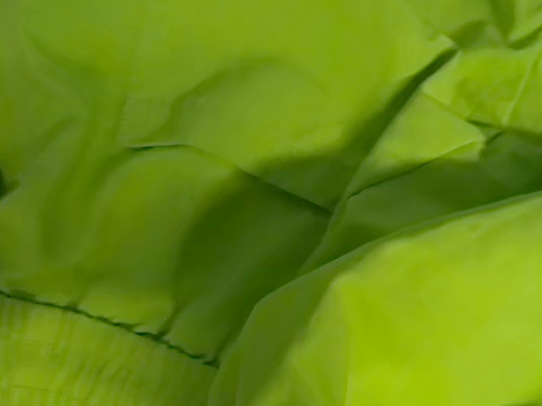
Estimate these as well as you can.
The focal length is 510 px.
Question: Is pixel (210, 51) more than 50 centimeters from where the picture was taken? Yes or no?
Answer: no

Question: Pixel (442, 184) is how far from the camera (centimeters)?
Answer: 25.0 centimeters.

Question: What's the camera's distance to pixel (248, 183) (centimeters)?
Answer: The depth is 24.3 centimeters.

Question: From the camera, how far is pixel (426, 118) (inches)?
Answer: I'd say 10.1 inches.

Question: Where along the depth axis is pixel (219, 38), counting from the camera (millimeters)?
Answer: Pixel (219, 38) sits about 250 millimeters away.

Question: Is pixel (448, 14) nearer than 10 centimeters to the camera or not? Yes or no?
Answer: no

